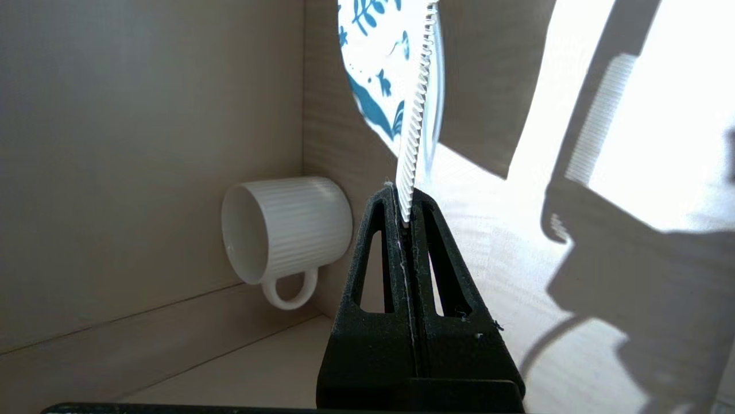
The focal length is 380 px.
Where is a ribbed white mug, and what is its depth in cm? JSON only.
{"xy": [286, 229], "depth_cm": 31.4}
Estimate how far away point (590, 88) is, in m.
0.214
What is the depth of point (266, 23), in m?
0.352
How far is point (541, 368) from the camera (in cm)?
25.3
